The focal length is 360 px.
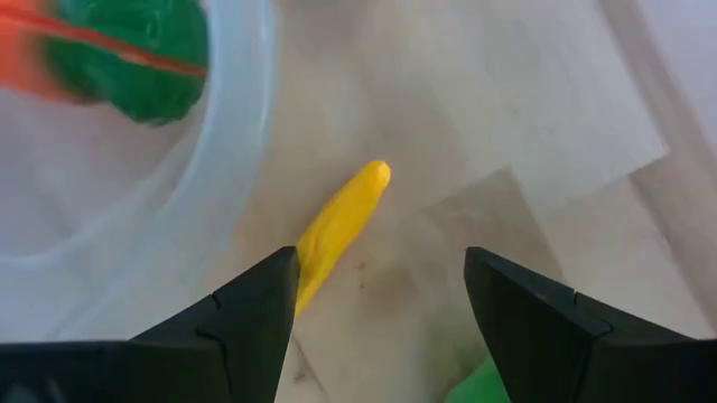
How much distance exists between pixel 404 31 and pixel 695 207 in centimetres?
10.4

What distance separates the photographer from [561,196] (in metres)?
0.112

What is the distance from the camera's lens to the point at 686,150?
109 millimetres

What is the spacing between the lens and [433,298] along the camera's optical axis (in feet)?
0.388

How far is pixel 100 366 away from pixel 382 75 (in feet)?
0.327

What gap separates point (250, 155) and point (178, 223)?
33 millimetres

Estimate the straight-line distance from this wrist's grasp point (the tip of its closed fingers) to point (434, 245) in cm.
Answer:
1.6

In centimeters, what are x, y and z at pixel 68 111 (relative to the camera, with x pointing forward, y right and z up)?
(11.8, -9.4, 2.9)

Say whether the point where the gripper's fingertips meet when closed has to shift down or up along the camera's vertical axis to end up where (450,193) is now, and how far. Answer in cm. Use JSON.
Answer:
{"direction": "up", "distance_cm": 2.1}

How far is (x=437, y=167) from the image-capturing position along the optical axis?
11.4 centimetres

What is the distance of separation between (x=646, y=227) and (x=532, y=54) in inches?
2.53

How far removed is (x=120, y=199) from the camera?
120 mm

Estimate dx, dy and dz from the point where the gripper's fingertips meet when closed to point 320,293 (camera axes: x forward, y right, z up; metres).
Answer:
(0.011, -0.023, -0.012)

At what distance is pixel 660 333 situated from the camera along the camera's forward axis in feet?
0.197

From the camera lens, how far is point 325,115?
114mm

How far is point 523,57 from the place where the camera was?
0.109 meters

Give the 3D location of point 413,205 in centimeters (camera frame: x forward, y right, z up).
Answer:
(11.5, 1.8, -0.2)

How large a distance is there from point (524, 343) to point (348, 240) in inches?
2.23

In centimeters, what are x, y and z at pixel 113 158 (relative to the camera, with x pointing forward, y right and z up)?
(11.9, -8.0, 1.4)

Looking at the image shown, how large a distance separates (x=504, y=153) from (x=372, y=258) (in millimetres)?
52

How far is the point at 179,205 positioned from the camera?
0.119 metres

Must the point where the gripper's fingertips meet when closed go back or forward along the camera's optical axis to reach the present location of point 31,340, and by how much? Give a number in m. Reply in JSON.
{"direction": "forward", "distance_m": 0.019}
